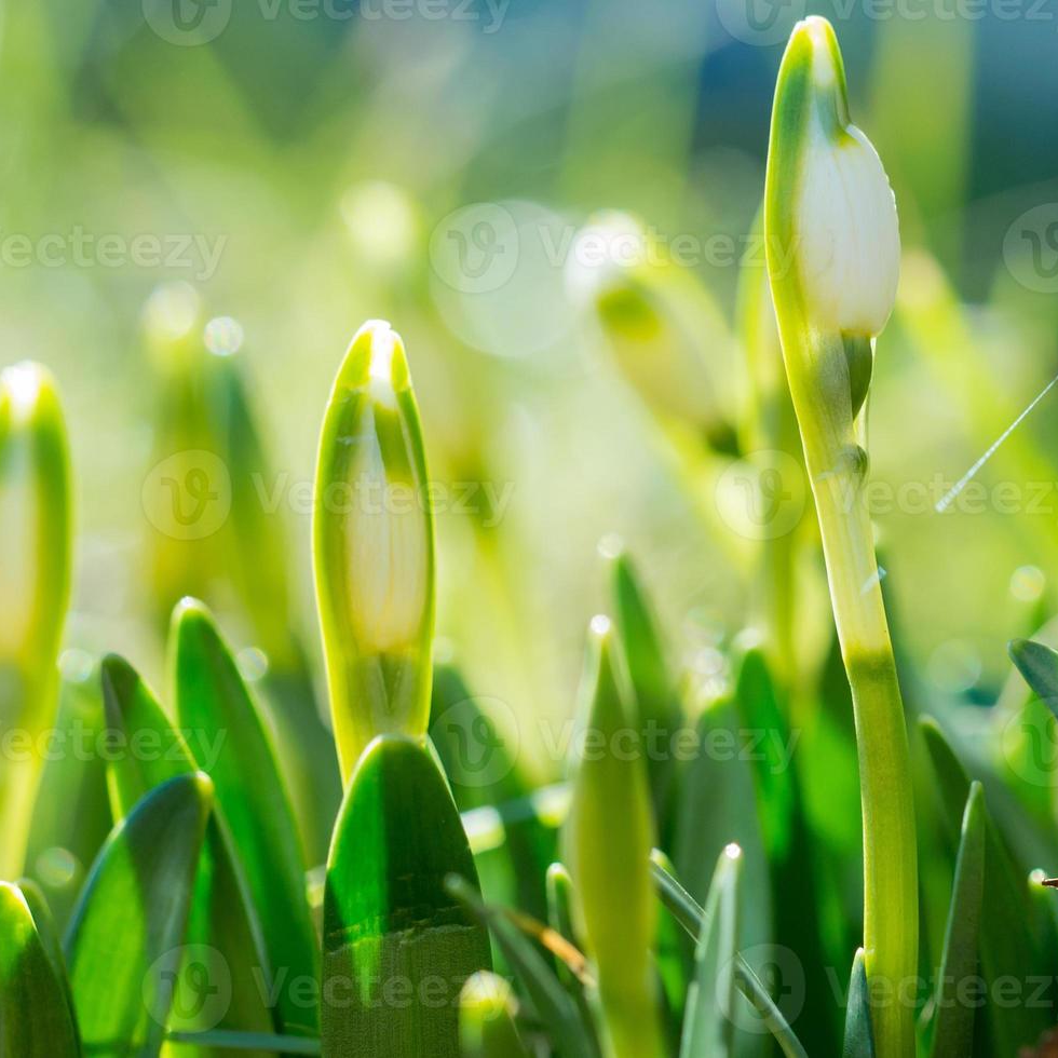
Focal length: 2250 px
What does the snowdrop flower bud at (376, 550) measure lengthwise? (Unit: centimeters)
At full length, the snowdrop flower bud at (376, 550) measures close to 4.9 centimeters.
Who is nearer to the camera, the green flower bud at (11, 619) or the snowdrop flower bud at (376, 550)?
In the depth comparison of the green flower bud at (11, 619) and the snowdrop flower bud at (376, 550), the closer one is the snowdrop flower bud.
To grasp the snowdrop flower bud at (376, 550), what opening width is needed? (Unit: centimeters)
The snowdrop flower bud at (376, 550) is approximately 1.3 centimeters in width.
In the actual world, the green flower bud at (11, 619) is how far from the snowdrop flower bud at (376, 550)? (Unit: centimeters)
A straight line from the green flower bud at (11, 619) to the snowdrop flower bud at (376, 550) would be 6.6 centimeters long.
